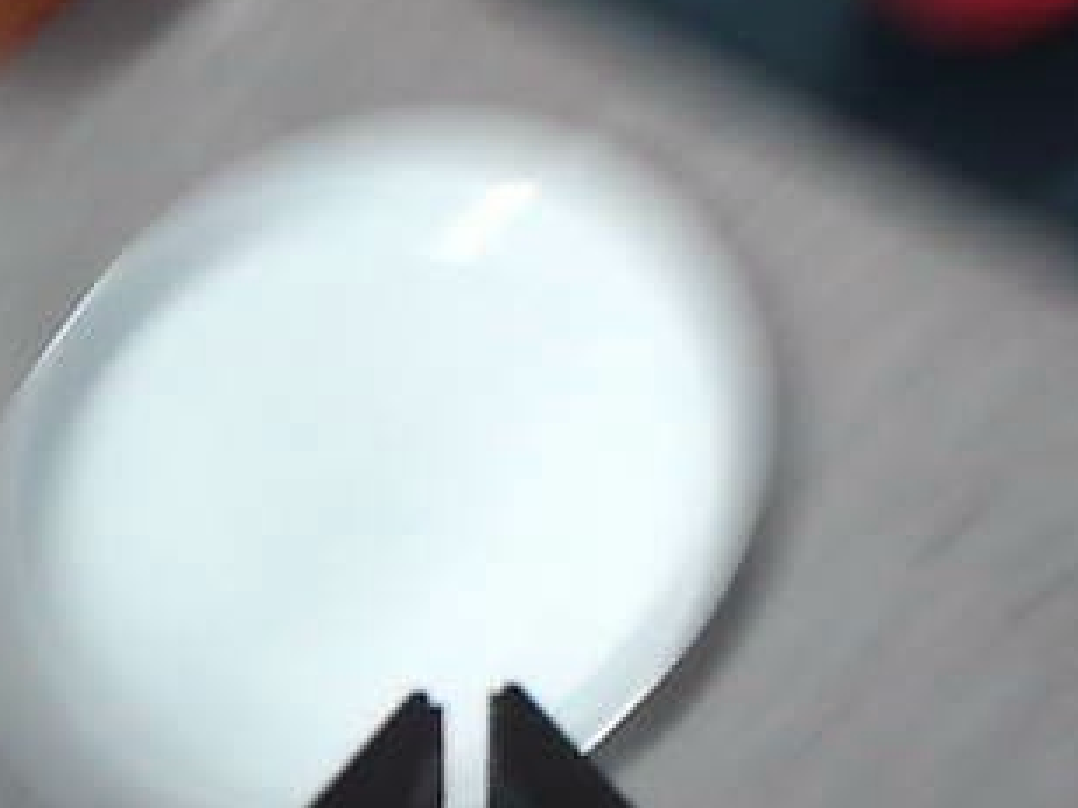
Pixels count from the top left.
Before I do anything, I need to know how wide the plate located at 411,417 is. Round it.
Roughly 0.22 m.
